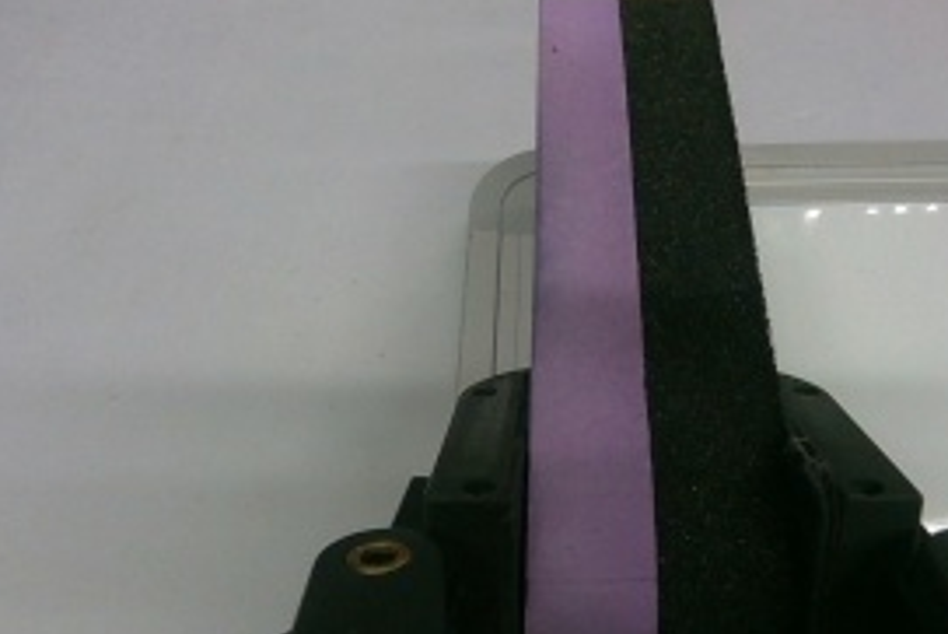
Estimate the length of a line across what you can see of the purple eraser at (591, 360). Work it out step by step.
Actual size ≈ 1.1 cm
Endpoints: (536, 360), (641, 360)
Apparent size = 641 - 536 = 105 px
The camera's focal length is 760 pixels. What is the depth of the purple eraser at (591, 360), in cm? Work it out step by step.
Depth = focal length * actual size / apparent size = 760 * 1.1 / 105 = 8.0 cm
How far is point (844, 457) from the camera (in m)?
0.078
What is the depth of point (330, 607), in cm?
6.3
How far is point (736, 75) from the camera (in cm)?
20.2
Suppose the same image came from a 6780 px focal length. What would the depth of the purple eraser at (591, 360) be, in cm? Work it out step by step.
Depth = focal length * actual size / apparent size = 6780 * 1.1 / 105 = 71.0 cm
